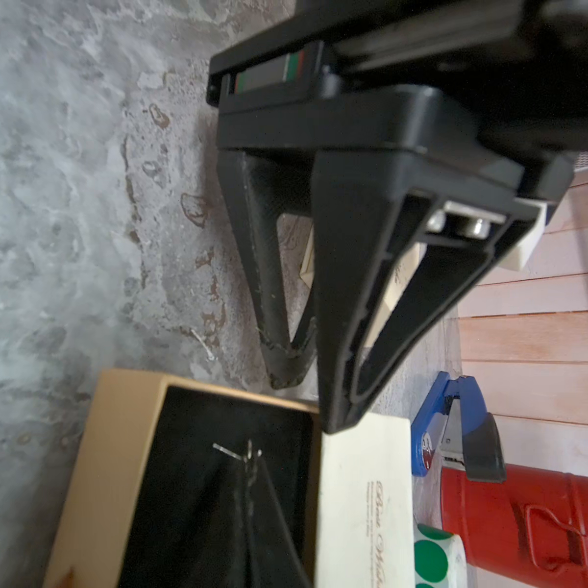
How far would my fingertips travel in a straight line to get to the green-dot sticker roll near 438,546 (millimeters)?

238

